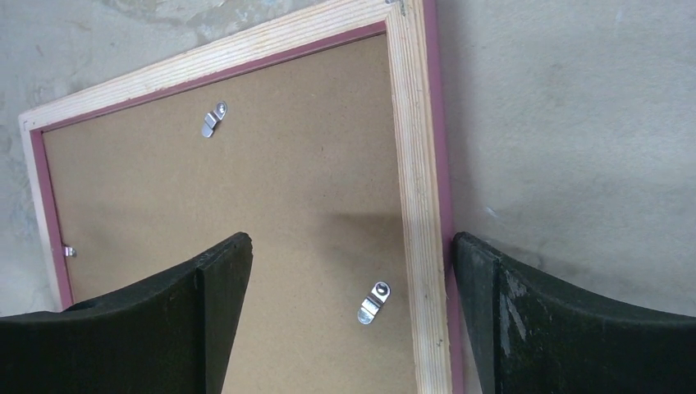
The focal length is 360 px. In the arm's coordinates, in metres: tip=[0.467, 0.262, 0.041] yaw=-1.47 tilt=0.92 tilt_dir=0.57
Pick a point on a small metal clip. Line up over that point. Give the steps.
Small metal clip: pixel (377, 295)
Going straight down, the gripper lands at: (370, 232)
Error right in the picture ≈ 0.004 m
Error up in the picture ≈ -0.031 m
Picture right, in the arm's axes = (cos(yaw), sin(yaw)) = (cos(-1.47), sin(-1.47)) = (0.101, -0.995)
Picture up, in the arm's axes = (-sin(yaw), cos(yaw)) = (0.995, 0.101)
Move = error right * picture right + error up * picture up = 0.004 * (0.101, -0.995) + (-0.031) * (0.995, 0.101) = (-0.030, -0.007) m
New position = tip + move = (0.467, 0.262) + (-0.030, -0.007) = (0.437, 0.255) m
Distance to move = sqrt((-0.030)^2 + (-0.007)^2) = 0.031 m
Already lined up (within 0.02 m)? 0.031 >= 0.02, so no
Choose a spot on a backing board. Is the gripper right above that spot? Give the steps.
Backing board: pixel (288, 180)
Going straight down, the gripper lands at: (370, 232)
Error right in the picture ≈ -0.046 m
Error up in the picture ≈ 0.023 m
Picture right, in the arm's axes = (cos(yaw), sin(yaw)) = (cos(-1.47), sin(-1.47)) = (0.101, -0.995)
Picture up, in the arm's axes = (-sin(yaw), cos(yaw)) = (0.995, 0.101)
Move = error right * picture right + error up * picture up = -0.046 * (0.101, -0.995) + 0.023 * (0.995, 0.101) = (0.018, 0.048) m
New position = tip + move = (0.467, 0.262) + (0.018, 0.048) = (0.485, 0.310) m
Distance to move = sqrt(0.018^2 + 0.048^2) = 0.051 m
Lined up (within 0.02 m)? 0.051 >= 0.02, so no
